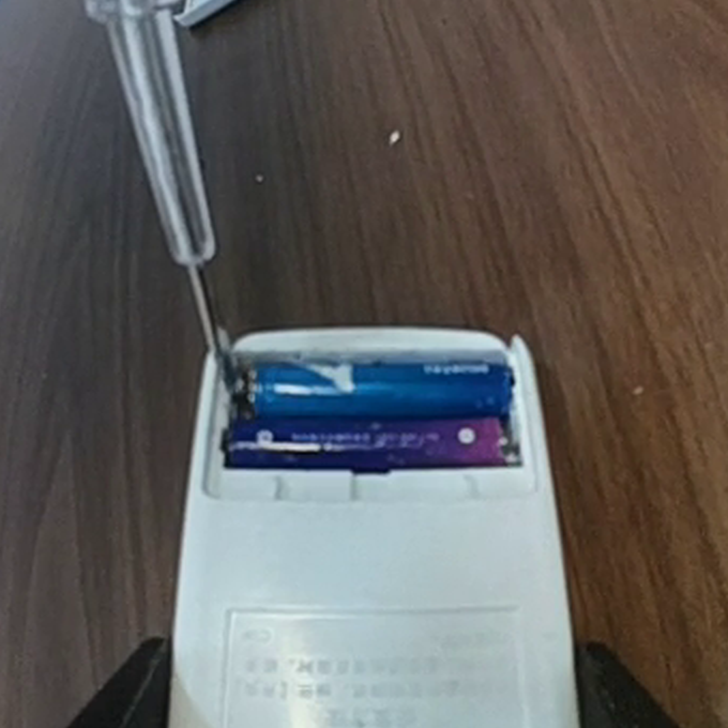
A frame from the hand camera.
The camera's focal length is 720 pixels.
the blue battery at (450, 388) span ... 4cm.
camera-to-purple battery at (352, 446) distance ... 11cm.
